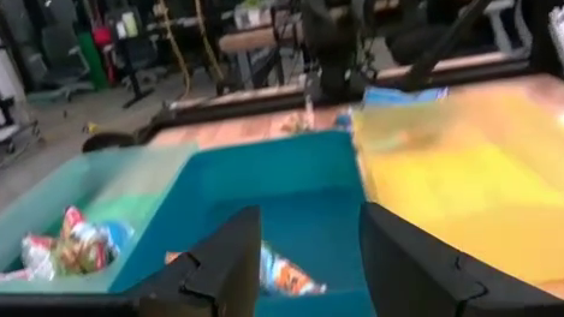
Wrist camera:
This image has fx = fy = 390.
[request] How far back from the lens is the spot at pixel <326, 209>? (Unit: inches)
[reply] 16.5 inches, roughly.
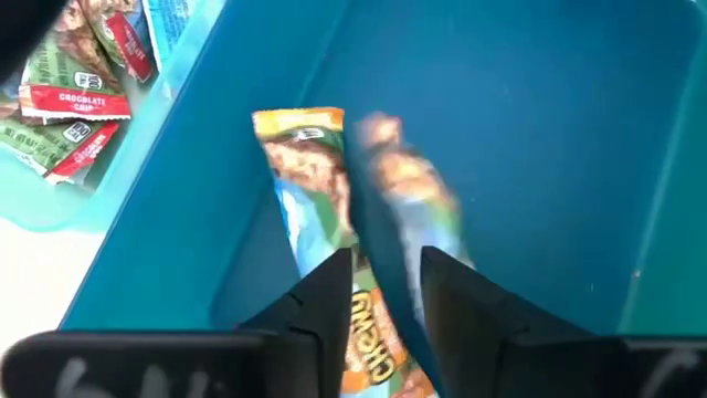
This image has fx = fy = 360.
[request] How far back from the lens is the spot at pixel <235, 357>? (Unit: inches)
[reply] 1.4 inches, roughly.
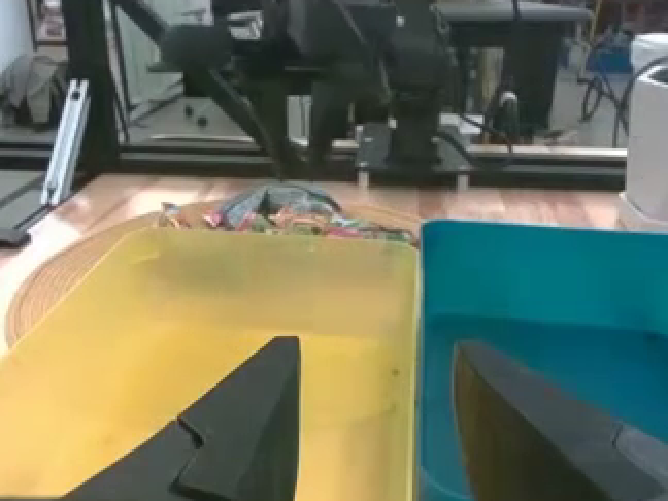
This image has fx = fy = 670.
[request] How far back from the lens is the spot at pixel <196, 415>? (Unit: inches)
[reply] 3.0 inches, roughly.
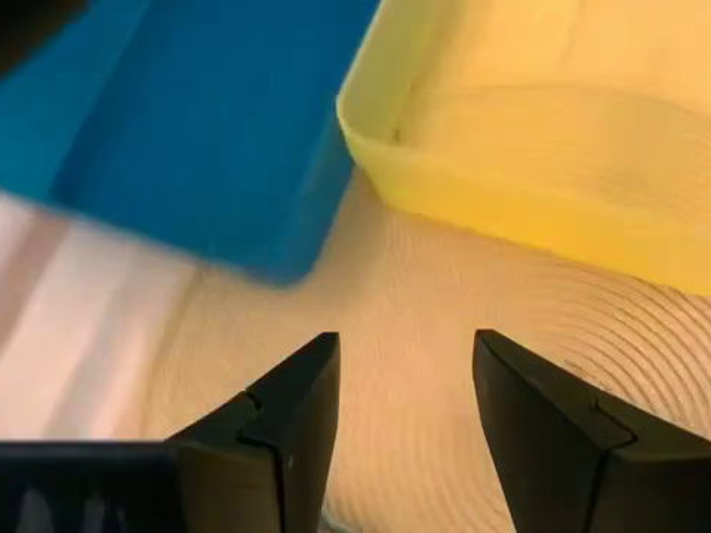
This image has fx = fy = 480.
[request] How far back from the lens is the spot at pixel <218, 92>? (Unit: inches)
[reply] 10.8 inches, roughly.
